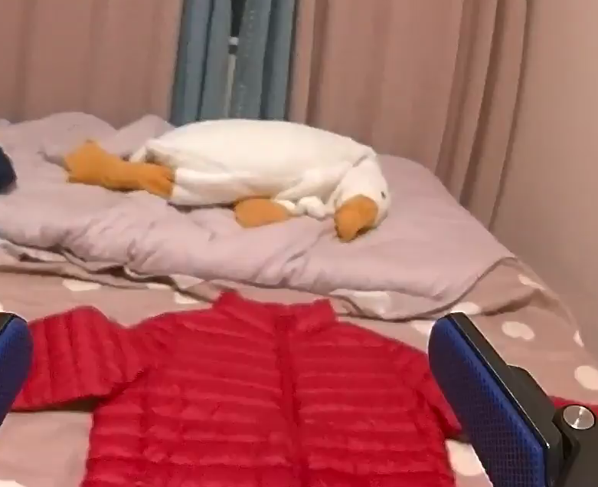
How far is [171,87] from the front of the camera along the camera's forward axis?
1516 millimetres

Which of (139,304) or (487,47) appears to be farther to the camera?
(487,47)

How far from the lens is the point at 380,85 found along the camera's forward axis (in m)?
1.575

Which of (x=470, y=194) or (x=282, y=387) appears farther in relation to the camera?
(x=470, y=194)

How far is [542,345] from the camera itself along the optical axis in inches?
31.03

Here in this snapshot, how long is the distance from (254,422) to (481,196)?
153.2 centimetres

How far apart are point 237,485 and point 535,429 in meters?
0.418

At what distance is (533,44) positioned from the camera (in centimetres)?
153.9

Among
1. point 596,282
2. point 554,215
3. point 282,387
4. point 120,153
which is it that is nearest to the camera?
point 282,387

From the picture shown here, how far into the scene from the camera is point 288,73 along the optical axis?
151.8cm

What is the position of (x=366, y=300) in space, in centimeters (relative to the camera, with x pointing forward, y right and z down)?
(84.4, 12.2, 10.3)

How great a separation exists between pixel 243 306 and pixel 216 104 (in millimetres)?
1012

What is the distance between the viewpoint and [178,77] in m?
1.508

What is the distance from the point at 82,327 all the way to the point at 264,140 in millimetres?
621

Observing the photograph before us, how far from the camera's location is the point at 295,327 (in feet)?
2.377

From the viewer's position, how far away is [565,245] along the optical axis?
1362mm

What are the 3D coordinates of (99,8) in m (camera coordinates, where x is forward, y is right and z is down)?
(1.389, -0.683, -0.810)

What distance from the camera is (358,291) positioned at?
0.864 meters

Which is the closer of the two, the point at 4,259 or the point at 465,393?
the point at 465,393

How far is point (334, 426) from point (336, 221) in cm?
58.0

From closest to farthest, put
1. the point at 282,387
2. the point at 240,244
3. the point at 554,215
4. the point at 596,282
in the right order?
the point at 282,387 → the point at 240,244 → the point at 596,282 → the point at 554,215

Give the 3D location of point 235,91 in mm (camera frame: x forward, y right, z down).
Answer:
(1554, -213, -518)

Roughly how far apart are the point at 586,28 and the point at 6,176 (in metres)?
1.717
